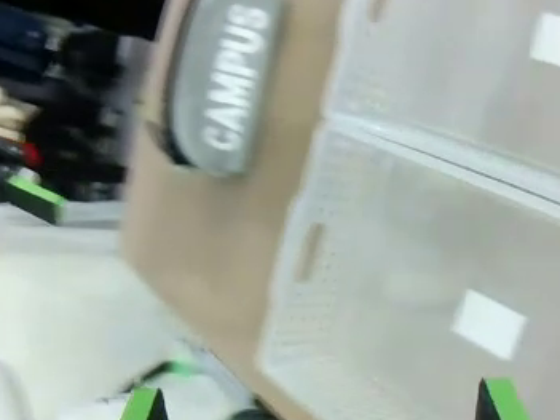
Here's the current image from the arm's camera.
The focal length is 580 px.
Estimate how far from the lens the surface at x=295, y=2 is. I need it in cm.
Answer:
Depth: 56.3 cm.
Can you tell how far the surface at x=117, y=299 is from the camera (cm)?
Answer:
Depth: 188.7 cm.
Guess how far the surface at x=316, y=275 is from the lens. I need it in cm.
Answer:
Estimated at 46.1 cm.
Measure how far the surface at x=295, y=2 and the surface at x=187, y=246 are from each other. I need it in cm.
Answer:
About 31.0 cm apart.
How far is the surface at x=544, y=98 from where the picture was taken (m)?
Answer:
Estimated at 0.363 m.
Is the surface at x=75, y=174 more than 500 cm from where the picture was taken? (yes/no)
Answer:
no
